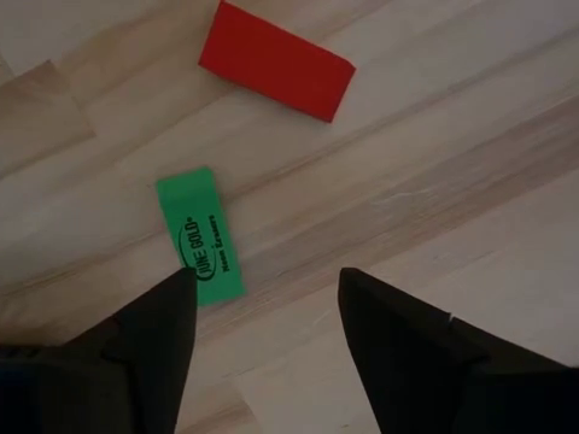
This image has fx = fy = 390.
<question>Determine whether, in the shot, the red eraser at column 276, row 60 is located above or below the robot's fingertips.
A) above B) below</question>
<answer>A)</answer>
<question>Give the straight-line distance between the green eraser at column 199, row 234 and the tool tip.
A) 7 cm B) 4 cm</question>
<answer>B)</answer>
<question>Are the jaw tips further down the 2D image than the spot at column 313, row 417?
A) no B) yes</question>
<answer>A)</answer>
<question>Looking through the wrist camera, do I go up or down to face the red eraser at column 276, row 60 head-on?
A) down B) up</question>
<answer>B)</answer>
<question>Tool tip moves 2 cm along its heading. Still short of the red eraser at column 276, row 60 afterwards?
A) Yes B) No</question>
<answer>A)</answer>
